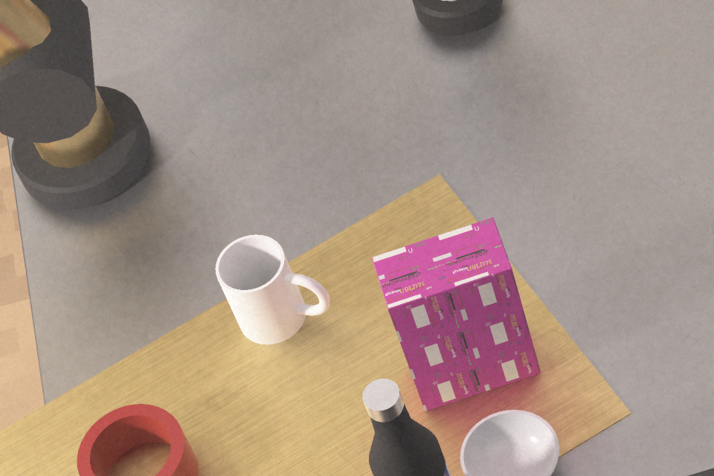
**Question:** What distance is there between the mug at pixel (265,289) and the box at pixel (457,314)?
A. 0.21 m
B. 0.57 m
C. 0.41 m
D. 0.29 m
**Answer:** A

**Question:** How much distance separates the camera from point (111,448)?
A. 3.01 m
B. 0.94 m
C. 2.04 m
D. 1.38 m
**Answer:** C

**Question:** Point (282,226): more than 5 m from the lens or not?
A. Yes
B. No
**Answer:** B

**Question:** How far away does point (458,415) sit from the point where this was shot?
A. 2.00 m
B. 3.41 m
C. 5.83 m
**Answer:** A

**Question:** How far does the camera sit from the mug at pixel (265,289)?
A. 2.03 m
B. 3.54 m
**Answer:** A

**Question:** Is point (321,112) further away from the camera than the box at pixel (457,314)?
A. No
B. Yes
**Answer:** B

